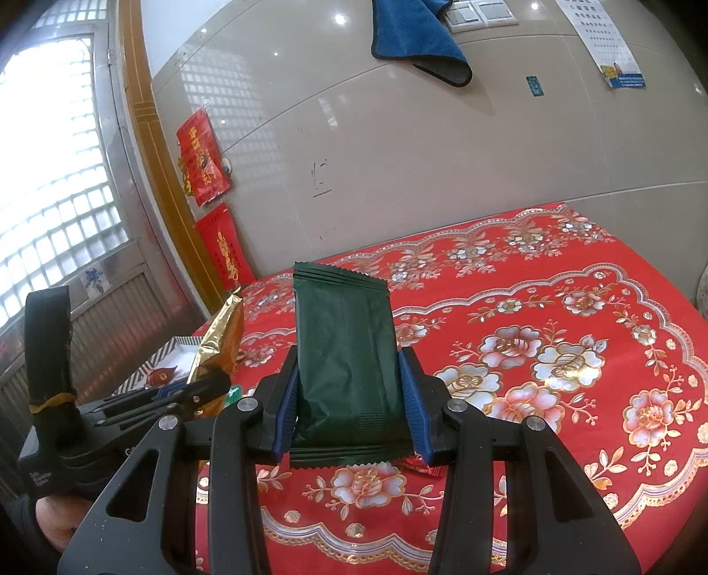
What's the front-to-back distance from point (x=179, y=363) to point (x=236, y=177), relative to the camera in centimeters? Round it. Just the number.
Answer: 24
How far away does point (x=395, y=362) sit from the point where this was shot in centimeters? Round it. Just the number.
Answer: 11
Is point (x=337, y=489) or point (x=445, y=139) the nearer one?
Answer: point (x=337, y=489)
Estimate depth: point (x=516, y=218). [centimeters] Round it. Just the number.
Answer: 46
the depth at point (x=215, y=159) in centimeters? Round it. Just the number.
Answer: 64
